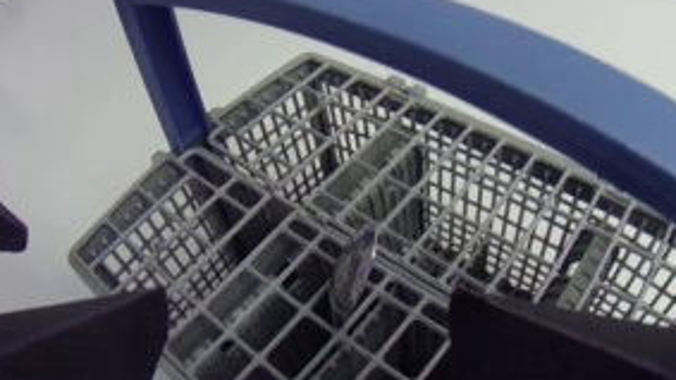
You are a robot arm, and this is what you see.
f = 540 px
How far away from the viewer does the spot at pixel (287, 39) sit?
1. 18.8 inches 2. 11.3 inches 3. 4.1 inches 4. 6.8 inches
1. 18.8 inches
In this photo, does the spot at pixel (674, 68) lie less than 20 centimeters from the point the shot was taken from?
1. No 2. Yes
1. No
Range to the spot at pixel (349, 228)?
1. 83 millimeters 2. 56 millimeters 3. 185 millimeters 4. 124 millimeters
3. 185 millimeters
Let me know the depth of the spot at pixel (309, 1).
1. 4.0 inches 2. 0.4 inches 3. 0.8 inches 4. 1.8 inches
1. 4.0 inches
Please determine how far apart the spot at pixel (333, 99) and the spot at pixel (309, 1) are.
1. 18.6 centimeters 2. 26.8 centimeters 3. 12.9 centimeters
3. 12.9 centimeters
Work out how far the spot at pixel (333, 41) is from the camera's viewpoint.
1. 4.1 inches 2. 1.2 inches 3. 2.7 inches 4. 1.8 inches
1. 4.1 inches
